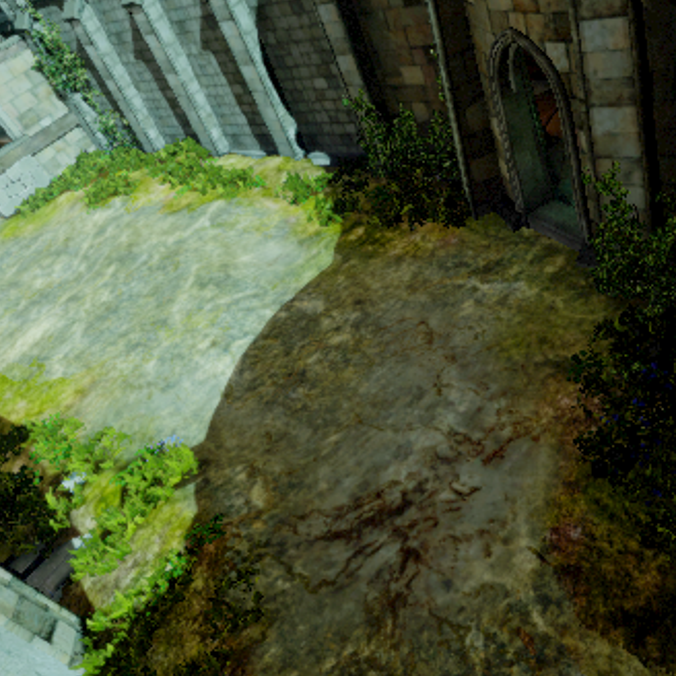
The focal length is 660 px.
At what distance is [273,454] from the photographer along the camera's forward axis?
11095 millimetres

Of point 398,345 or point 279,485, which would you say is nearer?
point 279,485

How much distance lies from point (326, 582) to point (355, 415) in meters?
2.91

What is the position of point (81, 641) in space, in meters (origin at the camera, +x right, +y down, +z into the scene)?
(-3.26, 3.95, 9.45)

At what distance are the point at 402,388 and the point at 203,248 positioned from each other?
8018 millimetres

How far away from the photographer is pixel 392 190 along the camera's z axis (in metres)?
16.0

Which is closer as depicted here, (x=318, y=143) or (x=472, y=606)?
(x=472, y=606)

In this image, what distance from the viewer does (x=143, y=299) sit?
53.2 feet

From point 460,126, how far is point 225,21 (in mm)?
8095

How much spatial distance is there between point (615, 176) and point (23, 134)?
75.5 feet

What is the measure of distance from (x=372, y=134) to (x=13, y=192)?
15491 mm

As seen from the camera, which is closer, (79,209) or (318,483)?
(318,483)

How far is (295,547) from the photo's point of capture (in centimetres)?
953

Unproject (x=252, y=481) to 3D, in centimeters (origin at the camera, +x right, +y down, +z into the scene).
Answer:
(-125, 221, 1072)

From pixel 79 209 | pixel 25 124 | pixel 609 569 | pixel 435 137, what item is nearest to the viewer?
pixel 609 569

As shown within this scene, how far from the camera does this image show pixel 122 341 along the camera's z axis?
49.8ft

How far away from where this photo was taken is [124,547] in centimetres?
1049

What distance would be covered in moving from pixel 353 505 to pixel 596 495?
3475mm

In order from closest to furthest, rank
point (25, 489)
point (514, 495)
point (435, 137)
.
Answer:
point (514, 495) → point (25, 489) → point (435, 137)

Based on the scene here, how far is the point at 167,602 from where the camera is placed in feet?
30.8

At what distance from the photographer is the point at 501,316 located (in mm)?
11305

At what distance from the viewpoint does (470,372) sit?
34.7 ft

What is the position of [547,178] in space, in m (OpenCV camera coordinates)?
(4.14, -3.16, 12.40)
